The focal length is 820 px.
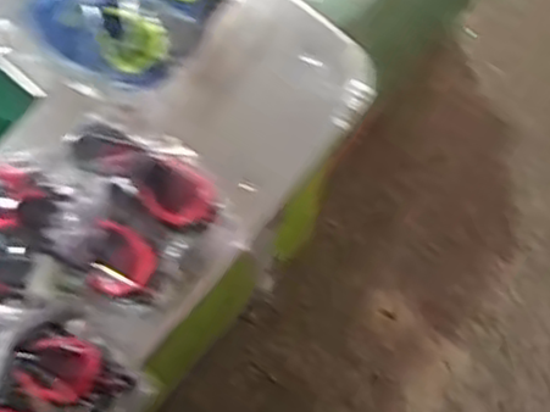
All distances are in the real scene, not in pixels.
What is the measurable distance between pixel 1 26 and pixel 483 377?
103.8cm

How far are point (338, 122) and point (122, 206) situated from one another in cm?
22.3

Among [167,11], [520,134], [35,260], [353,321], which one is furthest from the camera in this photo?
[520,134]

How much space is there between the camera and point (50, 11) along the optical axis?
77.0 centimetres

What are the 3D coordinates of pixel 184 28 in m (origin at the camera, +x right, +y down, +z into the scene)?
(-0.086, -0.169, 0.780)

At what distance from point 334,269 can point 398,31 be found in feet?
1.656

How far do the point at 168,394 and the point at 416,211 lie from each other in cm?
54.9

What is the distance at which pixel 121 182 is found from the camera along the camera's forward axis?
0.701 metres

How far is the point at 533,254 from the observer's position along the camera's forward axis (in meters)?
1.580

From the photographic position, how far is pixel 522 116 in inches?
64.95

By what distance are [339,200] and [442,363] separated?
34.8 centimetres

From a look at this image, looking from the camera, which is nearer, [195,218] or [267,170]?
[195,218]

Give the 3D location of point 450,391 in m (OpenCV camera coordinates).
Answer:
(0.320, 0.338, 1.494)

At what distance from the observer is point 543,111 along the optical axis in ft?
5.336

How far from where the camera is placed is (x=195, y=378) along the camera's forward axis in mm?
1460

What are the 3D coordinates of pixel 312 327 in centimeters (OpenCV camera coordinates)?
(6.7, 21.5, 145.9)

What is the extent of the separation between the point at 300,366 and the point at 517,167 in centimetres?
60.3

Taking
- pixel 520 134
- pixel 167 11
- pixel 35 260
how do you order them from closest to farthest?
pixel 35 260, pixel 167 11, pixel 520 134

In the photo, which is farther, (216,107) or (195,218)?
(216,107)

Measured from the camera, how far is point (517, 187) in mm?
1626

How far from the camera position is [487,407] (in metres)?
1.468

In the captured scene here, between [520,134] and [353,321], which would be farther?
[520,134]

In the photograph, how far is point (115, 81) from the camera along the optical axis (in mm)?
767
